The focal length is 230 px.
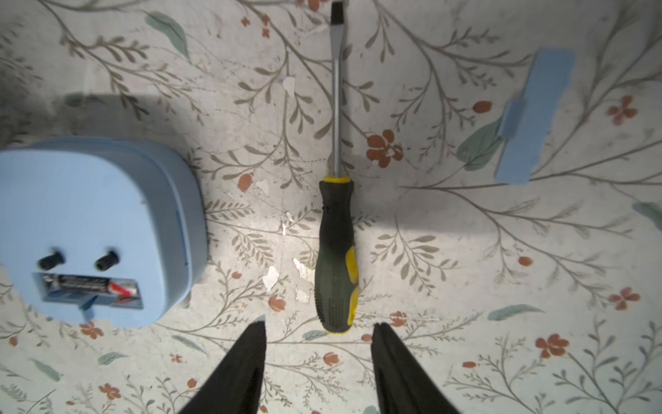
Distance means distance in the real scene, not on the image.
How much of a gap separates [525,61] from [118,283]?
0.734 feet

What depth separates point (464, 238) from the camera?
0.14 metres

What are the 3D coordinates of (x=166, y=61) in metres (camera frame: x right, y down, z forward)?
(-0.081, -0.069, 0.121)

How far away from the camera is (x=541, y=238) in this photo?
0.13 meters

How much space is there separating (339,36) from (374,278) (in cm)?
12.7

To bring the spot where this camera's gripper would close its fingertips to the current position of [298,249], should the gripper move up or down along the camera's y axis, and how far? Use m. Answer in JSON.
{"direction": "up", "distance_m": 0.023}

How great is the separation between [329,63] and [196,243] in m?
0.12

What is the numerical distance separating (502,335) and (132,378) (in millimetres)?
288

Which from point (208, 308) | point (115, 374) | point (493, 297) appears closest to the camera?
point (493, 297)

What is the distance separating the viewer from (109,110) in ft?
0.43

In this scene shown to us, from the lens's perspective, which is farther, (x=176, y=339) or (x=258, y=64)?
(x=176, y=339)

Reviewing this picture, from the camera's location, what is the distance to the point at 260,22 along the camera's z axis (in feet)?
0.37

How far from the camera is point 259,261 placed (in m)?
0.15

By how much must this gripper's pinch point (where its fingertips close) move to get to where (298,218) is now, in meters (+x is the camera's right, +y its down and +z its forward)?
(-0.014, -0.042, 0.046)

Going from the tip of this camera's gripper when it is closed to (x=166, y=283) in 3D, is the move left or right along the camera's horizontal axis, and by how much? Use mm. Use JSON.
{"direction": "left", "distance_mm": 77}

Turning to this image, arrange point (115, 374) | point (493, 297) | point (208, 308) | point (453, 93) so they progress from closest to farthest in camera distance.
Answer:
point (453, 93)
point (493, 297)
point (208, 308)
point (115, 374)

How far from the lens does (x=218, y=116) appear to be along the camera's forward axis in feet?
0.42

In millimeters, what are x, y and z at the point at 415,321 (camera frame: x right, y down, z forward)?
(64, 74, 156)

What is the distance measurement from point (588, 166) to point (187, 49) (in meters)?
0.21

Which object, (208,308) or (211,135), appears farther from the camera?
(208,308)

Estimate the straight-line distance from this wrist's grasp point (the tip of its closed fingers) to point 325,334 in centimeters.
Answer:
7.9

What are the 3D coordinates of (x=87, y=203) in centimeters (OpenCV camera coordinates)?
(-10.4, 0.1, 10.3)

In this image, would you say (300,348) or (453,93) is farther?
(300,348)

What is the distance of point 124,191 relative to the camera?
100 mm

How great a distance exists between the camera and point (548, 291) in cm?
14.1

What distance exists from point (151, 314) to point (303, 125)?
0.12 meters

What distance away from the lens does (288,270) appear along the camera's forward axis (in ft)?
0.50
